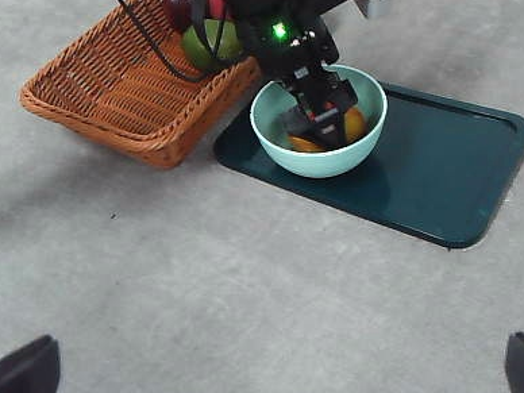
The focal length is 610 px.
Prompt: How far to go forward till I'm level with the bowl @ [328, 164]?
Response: About 0.388m

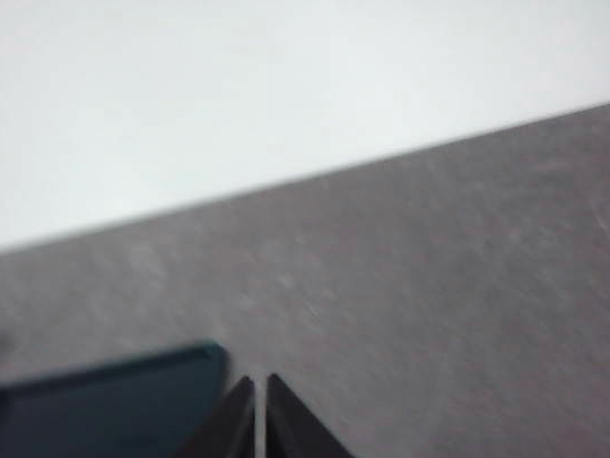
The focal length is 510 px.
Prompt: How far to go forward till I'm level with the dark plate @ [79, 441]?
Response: About 0.197m

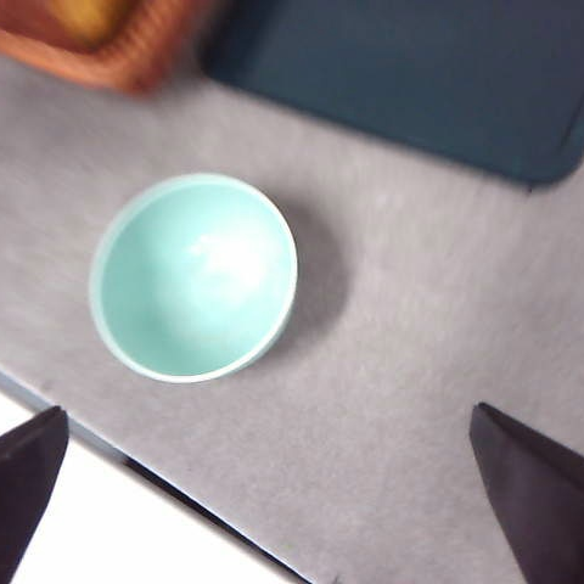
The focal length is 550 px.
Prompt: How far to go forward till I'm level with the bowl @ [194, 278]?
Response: About 0.228m

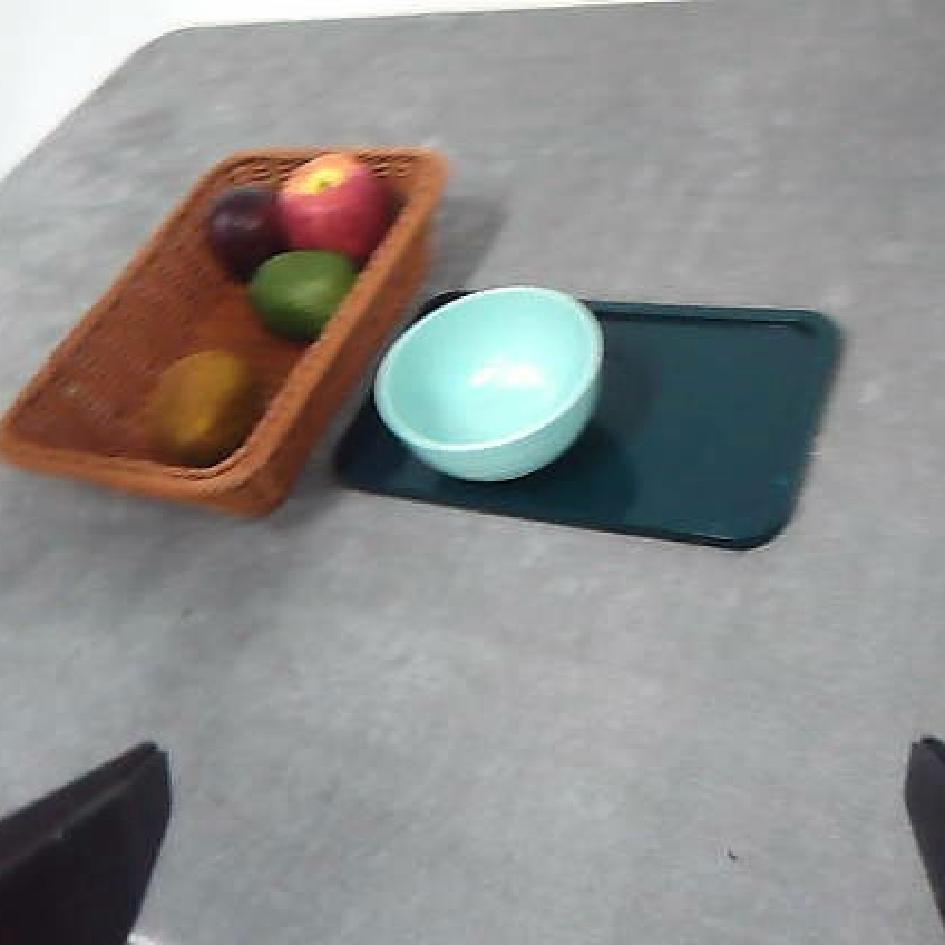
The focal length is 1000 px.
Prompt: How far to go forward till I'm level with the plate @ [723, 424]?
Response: About 0.419m

